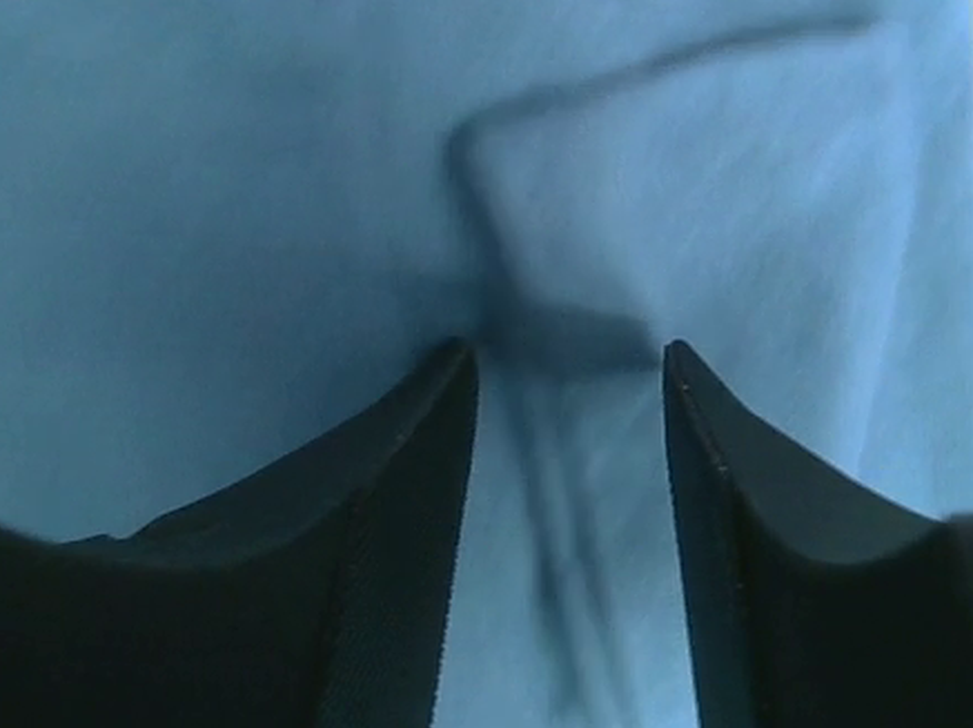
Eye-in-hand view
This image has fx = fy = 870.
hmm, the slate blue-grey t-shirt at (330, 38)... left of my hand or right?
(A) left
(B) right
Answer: A
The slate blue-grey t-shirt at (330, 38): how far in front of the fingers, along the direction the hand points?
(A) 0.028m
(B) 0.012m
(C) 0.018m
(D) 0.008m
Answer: A
